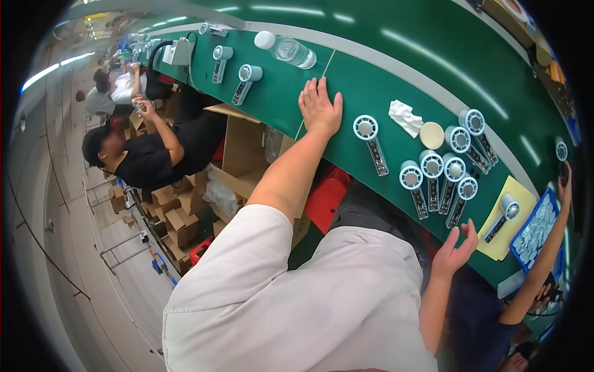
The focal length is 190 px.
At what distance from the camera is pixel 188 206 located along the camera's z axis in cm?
182.2

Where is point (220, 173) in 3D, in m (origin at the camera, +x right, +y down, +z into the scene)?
(-0.395, -0.082, 0.934)

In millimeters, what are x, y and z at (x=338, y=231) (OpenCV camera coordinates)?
(120, 120, 524)

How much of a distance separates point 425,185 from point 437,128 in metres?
0.141

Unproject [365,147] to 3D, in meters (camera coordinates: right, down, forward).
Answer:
(0.178, -0.108, 0.460)

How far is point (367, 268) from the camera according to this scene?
0.258m

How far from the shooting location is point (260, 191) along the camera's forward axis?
1.041 ft

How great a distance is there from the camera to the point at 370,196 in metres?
0.653

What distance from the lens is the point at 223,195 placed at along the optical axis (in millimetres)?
1574

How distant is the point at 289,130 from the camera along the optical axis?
572 mm

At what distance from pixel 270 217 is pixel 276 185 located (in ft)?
0.221

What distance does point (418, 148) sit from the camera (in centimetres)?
39.4

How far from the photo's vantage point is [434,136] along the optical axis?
0.344 metres

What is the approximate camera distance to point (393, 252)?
0.400 metres

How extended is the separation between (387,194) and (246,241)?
402mm
